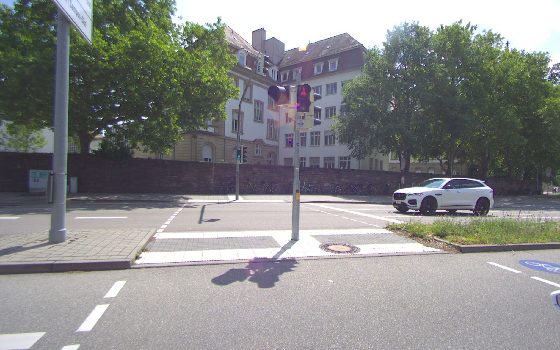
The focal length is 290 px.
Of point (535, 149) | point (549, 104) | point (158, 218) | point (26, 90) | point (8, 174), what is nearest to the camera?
point (158, 218)

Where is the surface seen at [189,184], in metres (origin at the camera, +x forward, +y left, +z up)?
(21.37, 6.58, -0.68)

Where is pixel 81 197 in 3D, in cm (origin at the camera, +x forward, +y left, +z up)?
(1635, 1105, -118)

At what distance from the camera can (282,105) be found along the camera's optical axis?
6176 mm

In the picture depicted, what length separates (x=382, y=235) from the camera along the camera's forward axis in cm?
681

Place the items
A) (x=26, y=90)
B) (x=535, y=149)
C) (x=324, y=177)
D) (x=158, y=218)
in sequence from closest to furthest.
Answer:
1. (x=158, y=218)
2. (x=26, y=90)
3. (x=324, y=177)
4. (x=535, y=149)

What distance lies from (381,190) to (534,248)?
2204 cm

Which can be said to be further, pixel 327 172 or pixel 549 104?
pixel 549 104

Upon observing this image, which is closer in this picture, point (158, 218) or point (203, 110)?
point (158, 218)

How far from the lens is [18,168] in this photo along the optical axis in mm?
17786

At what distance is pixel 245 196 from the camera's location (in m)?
20.1

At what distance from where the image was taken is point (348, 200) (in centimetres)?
1981

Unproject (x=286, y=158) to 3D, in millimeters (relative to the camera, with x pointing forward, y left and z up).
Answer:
(44499, -1049, 2343)

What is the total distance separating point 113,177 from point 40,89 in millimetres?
7255

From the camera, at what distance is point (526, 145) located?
116 feet

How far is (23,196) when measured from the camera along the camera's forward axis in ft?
50.8

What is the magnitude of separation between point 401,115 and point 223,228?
2620 centimetres

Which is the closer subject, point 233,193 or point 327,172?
point 233,193

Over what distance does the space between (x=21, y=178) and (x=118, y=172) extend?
519 centimetres

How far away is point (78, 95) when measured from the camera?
15.5 m

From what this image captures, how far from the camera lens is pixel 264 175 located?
77.1 ft

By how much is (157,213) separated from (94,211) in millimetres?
2446

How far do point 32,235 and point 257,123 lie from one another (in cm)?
3762
